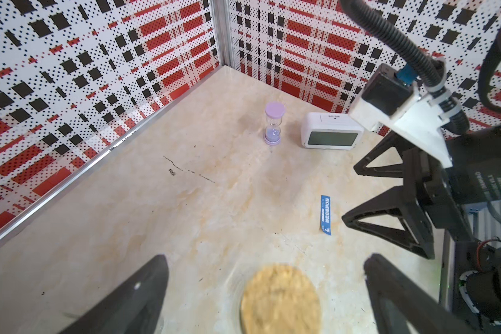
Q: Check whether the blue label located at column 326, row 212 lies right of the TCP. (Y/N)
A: Y
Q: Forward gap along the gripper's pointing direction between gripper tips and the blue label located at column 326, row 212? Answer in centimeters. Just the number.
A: 26
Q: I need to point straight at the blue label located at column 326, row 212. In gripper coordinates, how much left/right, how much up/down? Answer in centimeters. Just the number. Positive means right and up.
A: 13, -21
